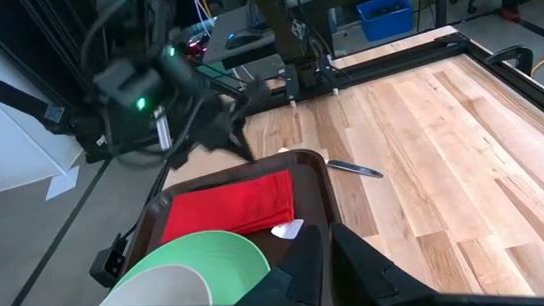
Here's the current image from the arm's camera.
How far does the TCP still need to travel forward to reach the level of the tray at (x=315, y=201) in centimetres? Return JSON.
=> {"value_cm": 38.3}
